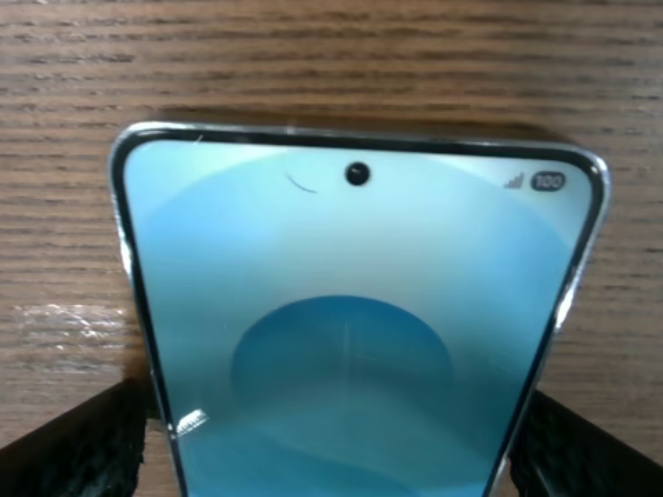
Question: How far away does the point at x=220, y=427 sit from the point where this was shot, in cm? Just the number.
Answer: 8.8

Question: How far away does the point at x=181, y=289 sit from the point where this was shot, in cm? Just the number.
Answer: 7.3

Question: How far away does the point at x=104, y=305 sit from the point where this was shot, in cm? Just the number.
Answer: 8.6

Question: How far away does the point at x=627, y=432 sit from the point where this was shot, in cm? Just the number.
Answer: 10.5

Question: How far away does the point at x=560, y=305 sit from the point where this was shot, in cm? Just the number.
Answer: 7.3

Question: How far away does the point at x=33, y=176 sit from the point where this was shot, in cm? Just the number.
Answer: 7.3

